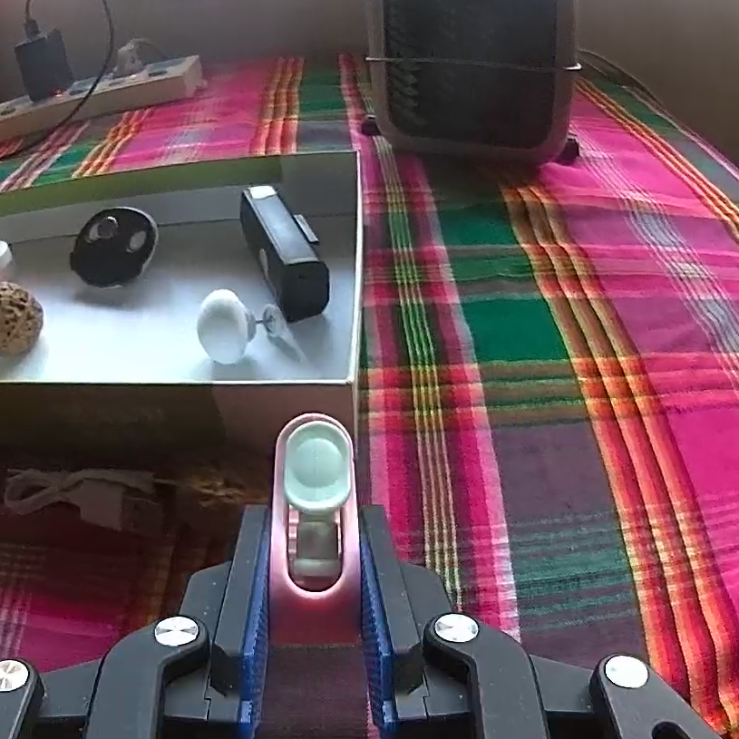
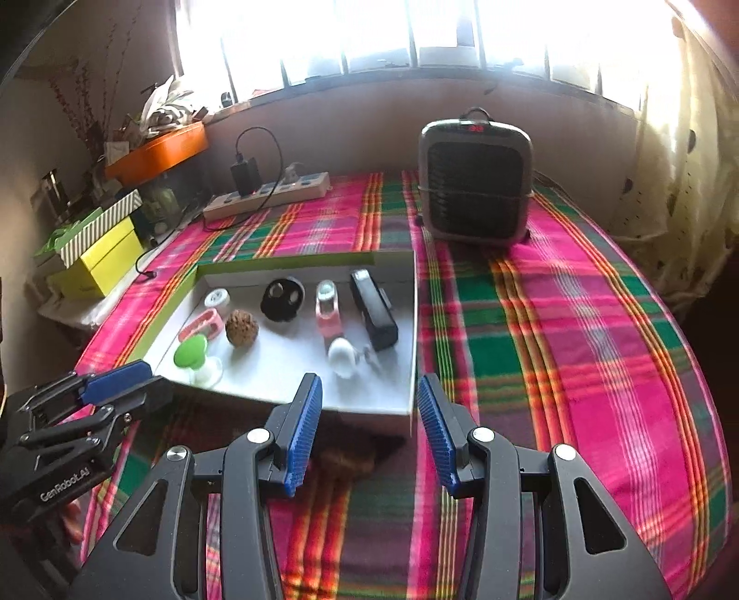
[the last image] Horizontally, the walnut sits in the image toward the left.
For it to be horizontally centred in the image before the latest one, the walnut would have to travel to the right.
